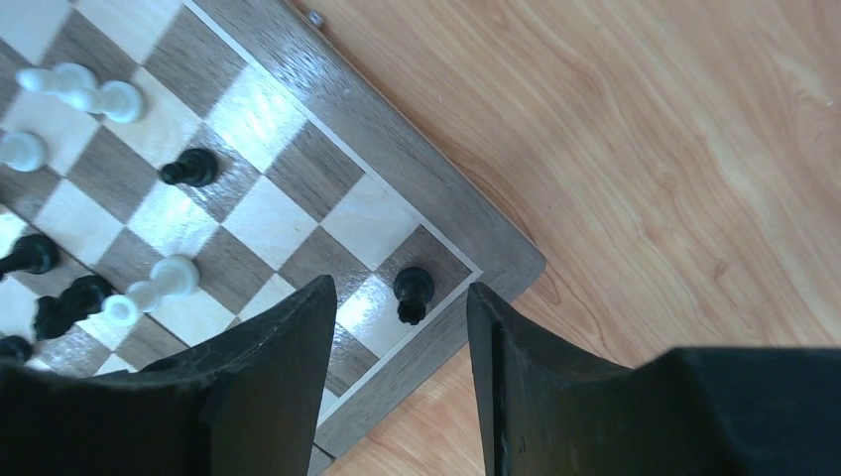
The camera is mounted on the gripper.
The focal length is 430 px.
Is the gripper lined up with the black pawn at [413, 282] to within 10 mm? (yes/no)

No

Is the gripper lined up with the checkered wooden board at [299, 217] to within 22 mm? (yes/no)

No

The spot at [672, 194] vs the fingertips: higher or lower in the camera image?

Higher

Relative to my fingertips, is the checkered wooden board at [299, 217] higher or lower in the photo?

Higher

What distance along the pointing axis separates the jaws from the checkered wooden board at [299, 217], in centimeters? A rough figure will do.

4

